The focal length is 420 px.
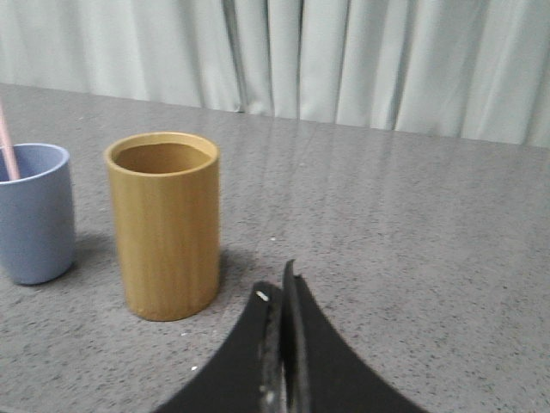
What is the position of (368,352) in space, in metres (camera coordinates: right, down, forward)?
(0.072, 0.117, 0.319)

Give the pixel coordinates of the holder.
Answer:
[164,226]

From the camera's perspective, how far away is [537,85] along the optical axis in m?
0.682

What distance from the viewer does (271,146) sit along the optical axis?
0.674m

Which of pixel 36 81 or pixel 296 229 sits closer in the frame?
pixel 296 229

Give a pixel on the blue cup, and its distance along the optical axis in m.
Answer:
(32, 213), 0.333 m

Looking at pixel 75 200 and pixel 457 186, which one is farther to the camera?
pixel 457 186

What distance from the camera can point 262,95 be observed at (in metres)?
0.794

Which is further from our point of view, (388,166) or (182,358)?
(388,166)

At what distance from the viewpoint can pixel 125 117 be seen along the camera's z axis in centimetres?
77.0

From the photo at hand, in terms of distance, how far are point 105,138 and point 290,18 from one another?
1.209 ft

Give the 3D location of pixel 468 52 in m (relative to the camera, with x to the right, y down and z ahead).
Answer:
(0.320, -0.236, 0.696)

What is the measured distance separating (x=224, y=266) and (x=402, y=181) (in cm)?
30.0

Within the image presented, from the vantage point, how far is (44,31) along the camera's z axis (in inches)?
33.20

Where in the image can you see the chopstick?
[8, 146]

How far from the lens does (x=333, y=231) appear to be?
464 mm

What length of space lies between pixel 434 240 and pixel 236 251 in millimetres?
212

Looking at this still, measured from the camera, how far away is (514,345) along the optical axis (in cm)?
33.1

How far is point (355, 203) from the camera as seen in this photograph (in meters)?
0.523

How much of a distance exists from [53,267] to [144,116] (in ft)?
1.514
